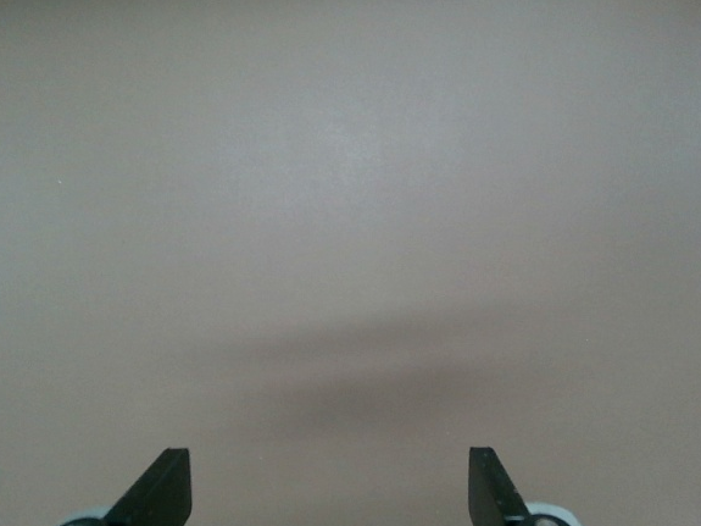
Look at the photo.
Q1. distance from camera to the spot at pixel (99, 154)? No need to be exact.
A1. Approximately 56 centimetres.

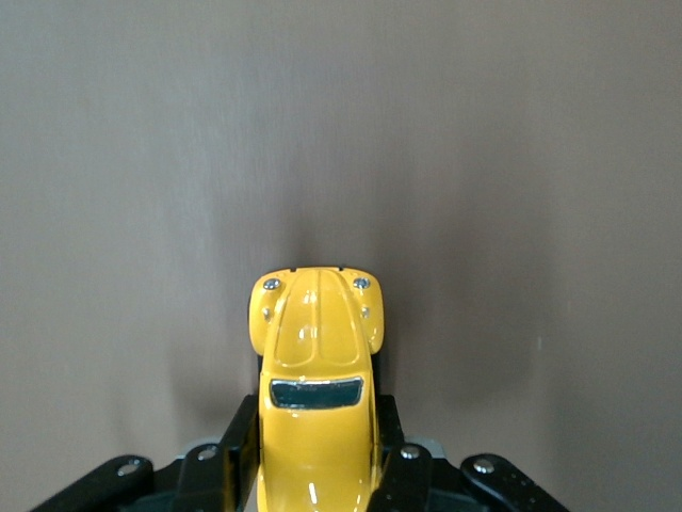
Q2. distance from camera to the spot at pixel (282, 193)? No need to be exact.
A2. Approximately 15 centimetres.

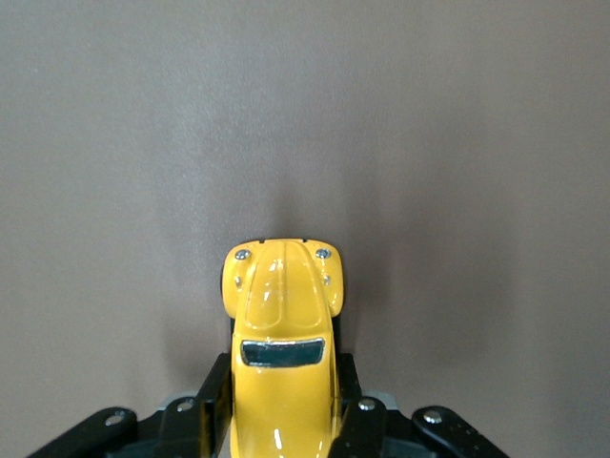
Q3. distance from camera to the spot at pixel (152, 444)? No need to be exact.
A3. Approximately 10 centimetres.

